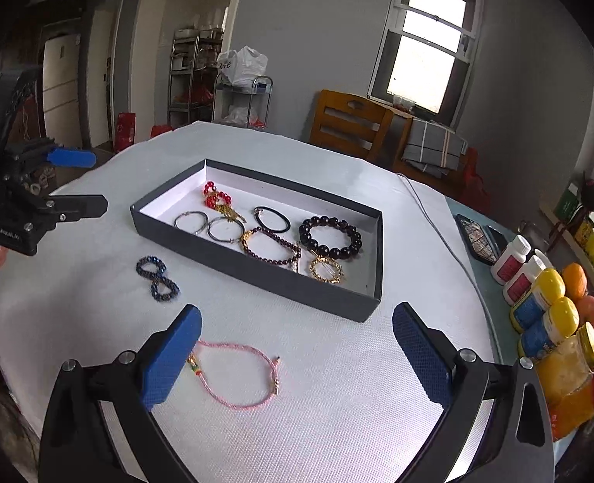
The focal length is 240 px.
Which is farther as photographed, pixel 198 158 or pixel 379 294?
pixel 198 158

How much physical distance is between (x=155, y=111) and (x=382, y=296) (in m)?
2.72

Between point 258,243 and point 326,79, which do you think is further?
point 326,79

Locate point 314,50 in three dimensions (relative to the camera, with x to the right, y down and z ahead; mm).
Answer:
(99, -1055, 1006)

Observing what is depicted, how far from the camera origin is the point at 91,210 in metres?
0.12

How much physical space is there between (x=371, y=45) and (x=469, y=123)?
676 mm

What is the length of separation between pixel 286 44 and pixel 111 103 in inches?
79.18

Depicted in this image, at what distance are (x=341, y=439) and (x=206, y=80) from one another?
2.84 meters

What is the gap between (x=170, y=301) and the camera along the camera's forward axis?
20.3cm

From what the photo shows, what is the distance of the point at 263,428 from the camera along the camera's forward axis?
13.7cm

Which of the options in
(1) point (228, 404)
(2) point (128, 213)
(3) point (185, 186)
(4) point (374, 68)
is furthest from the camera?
(4) point (374, 68)

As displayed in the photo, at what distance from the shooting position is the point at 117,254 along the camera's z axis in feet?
0.74

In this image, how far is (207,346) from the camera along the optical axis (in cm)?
18.0

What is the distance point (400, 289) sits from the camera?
275mm

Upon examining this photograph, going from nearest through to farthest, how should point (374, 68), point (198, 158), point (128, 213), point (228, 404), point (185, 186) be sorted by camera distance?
point (228, 404)
point (128, 213)
point (185, 186)
point (198, 158)
point (374, 68)

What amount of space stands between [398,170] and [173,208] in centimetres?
109.8

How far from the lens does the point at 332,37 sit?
3.076 feet

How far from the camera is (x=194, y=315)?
99 mm

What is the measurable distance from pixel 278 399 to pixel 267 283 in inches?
4.39

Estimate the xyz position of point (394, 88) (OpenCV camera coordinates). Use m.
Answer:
(0.563, -0.876, 1.081)

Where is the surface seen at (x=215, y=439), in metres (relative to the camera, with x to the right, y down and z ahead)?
(-0.059, 0.144, 0.121)

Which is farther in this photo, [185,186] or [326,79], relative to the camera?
[326,79]

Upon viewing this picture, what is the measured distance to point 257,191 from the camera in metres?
0.37
